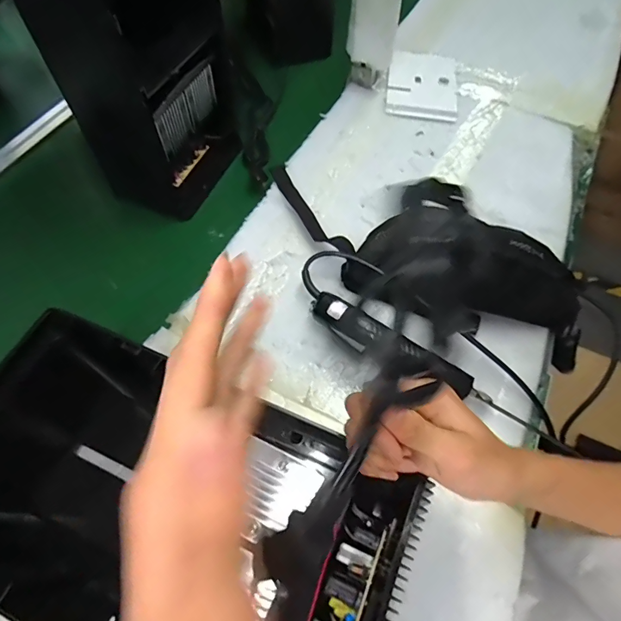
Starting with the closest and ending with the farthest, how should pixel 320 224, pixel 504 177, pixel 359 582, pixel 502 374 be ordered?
pixel 359 582
pixel 502 374
pixel 320 224
pixel 504 177

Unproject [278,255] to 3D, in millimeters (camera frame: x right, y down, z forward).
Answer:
(-44, -74, 566)

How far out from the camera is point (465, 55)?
1288 mm

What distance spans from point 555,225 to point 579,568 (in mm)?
461

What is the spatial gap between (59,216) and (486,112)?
773 millimetres

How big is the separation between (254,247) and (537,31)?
1055 mm

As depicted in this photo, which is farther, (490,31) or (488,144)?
(490,31)

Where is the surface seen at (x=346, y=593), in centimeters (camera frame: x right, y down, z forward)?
(2.7, 20.8, 30.5)

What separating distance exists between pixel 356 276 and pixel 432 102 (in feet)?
1.40

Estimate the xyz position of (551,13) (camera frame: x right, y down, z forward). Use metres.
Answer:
(0.630, -0.776, 1.087)

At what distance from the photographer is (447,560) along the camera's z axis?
394 millimetres

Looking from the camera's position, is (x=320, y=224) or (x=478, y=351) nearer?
(x=478, y=351)

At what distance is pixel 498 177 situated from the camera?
0.67 meters

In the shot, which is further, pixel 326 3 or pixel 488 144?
pixel 326 3

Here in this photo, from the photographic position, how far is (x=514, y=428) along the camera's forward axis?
0.46m

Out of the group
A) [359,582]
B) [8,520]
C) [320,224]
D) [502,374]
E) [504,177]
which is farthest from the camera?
[504,177]

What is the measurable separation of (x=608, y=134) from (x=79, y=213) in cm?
192.4

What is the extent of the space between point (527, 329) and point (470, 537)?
0.26 metres

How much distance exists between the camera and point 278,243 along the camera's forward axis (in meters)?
0.57

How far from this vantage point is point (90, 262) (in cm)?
69.8

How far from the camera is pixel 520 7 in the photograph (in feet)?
3.88

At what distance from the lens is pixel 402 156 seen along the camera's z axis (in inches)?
26.94

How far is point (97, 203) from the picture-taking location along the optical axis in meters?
0.72
